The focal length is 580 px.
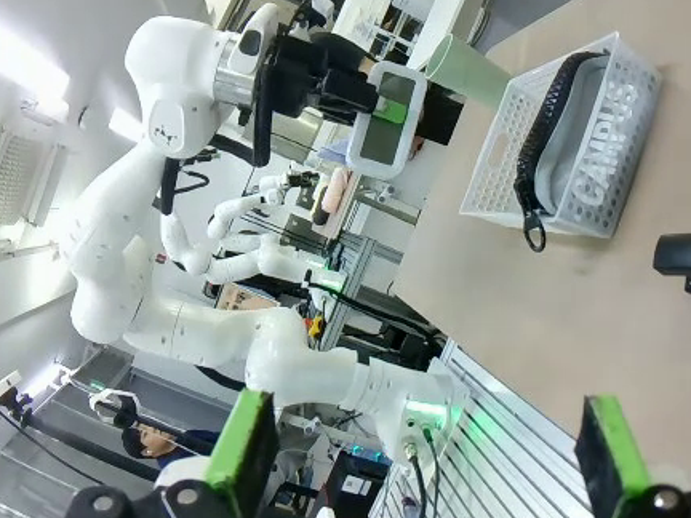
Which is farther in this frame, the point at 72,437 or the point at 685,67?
the point at 72,437

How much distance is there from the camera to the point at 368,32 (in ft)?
16.778

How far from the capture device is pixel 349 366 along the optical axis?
106.6 centimetres

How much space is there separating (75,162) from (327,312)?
227.0cm

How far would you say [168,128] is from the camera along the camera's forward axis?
0.682 m

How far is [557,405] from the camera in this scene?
530 millimetres

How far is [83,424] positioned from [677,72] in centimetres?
468.4

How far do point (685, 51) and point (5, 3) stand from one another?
250.5cm

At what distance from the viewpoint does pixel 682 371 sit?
383 mm

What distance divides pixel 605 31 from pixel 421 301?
0.562 meters

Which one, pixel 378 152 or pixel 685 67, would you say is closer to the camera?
pixel 685 67

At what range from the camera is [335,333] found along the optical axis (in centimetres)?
241.8

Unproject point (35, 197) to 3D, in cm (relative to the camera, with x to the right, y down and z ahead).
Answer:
(-189.8, -34.9, 320.3)

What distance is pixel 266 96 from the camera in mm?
633

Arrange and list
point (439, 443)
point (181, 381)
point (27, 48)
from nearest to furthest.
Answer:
point (439, 443) → point (27, 48) → point (181, 381)

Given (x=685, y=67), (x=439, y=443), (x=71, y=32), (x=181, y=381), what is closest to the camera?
(x=685, y=67)

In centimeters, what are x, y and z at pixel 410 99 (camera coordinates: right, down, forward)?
(7.4, -18.3, 65.0)

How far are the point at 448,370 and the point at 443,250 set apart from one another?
0.875ft

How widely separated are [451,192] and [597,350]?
0.652 m

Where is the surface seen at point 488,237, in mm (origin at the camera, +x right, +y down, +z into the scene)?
(215, -32, 855)

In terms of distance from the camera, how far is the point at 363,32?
5.120 meters

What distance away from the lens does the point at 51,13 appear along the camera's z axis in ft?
8.002
